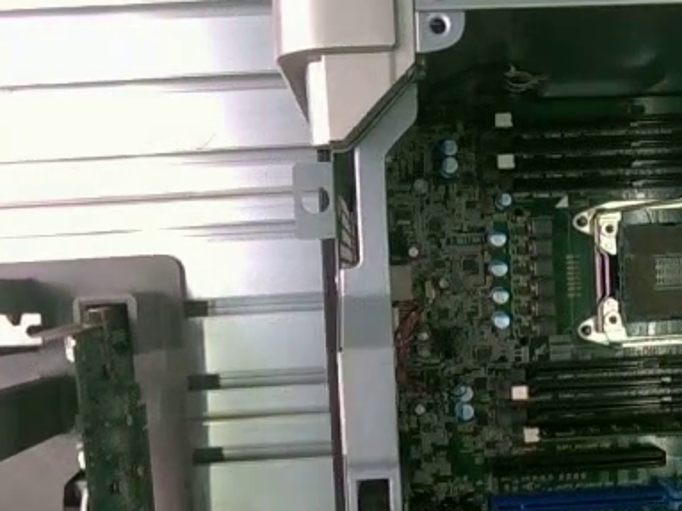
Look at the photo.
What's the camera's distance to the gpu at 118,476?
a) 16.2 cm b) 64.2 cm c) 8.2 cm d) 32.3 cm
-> d
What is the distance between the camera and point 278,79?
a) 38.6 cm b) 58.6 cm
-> a
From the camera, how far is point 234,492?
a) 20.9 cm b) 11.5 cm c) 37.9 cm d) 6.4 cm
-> c
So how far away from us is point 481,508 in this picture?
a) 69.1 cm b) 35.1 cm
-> b
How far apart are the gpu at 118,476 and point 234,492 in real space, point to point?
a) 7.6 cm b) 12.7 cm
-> a
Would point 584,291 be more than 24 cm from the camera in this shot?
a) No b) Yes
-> b
